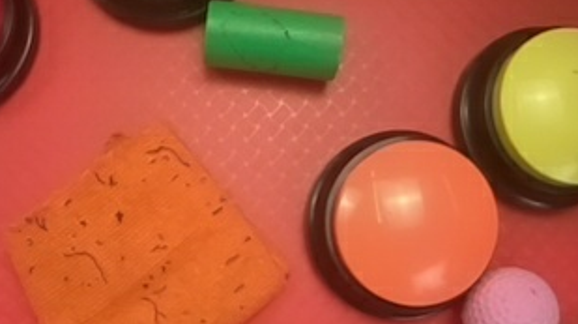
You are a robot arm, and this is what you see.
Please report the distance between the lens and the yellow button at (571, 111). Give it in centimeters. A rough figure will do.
Close to 27 cm.

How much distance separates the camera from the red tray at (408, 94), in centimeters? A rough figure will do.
Looks like 30 cm.

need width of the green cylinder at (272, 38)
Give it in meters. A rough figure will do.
I'd put it at 0.03 m.

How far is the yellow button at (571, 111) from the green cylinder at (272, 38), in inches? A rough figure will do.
Somewhere around 5 in.

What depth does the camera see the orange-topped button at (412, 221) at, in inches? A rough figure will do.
The camera is 11 in from the orange-topped button at (412, 221).

